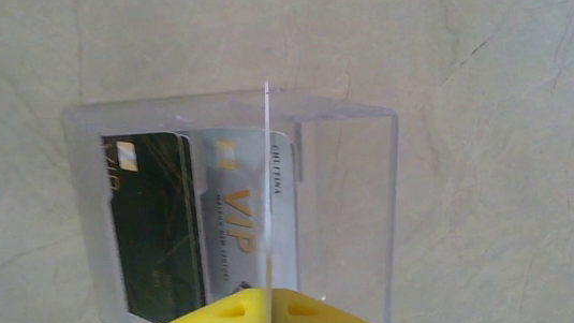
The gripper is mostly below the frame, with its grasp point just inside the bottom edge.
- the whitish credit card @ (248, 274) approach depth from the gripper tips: 63 mm
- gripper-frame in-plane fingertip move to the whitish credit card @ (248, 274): 7 mm left, then 45 mm down
